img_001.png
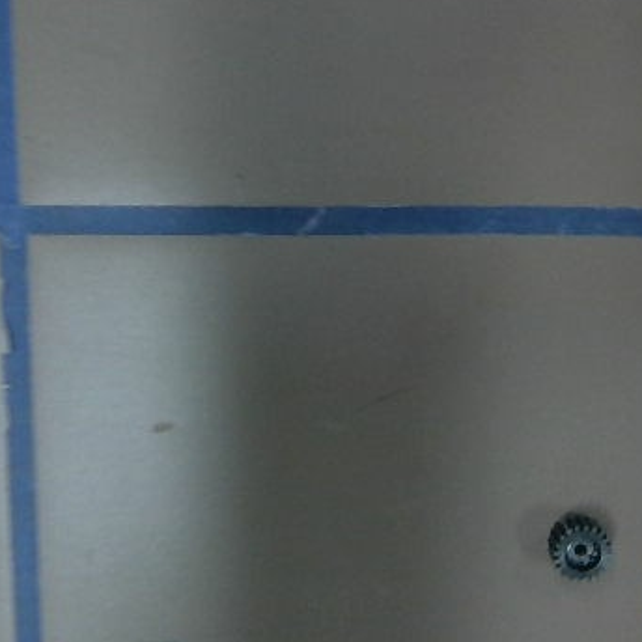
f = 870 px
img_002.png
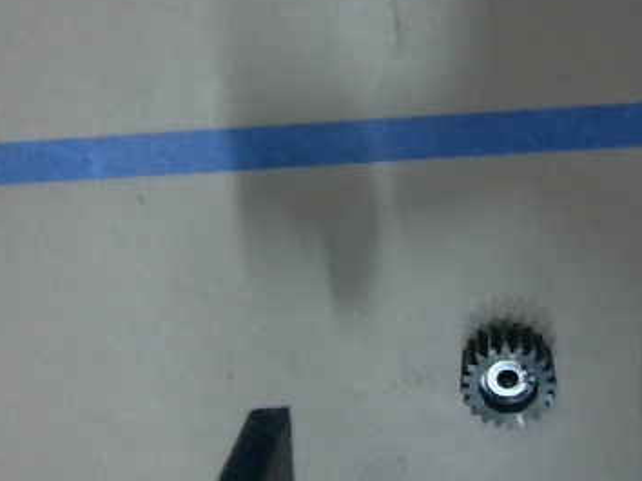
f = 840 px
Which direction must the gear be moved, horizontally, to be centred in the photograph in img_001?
left
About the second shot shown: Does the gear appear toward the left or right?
right
